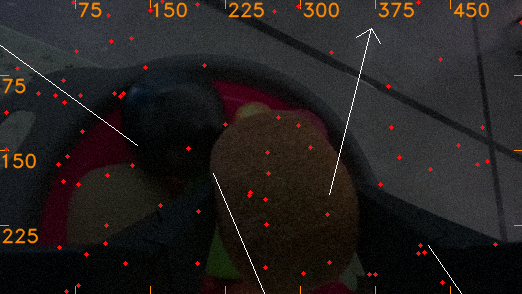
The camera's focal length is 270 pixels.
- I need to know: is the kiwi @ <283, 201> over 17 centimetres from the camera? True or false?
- False.
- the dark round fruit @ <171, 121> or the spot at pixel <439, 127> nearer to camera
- The dark round fruit @ <171, 121>.
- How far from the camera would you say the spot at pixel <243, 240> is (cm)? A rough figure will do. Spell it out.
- Eight centimetres.
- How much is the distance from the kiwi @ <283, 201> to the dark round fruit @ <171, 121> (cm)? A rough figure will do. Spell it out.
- Seven centimetres.
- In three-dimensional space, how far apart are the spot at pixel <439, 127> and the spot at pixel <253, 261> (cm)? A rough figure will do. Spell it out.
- Two hundred one centimetres.
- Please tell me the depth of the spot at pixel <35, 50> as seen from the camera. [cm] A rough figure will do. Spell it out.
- Twenty centimetres.
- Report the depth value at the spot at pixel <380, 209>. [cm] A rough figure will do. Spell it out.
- Eight centimetres.
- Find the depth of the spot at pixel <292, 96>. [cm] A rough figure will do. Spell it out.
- Eighteen centimetres.
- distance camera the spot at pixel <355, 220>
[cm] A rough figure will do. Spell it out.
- Nine centimetres.
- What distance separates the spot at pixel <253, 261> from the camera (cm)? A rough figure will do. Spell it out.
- Eight centimetres.
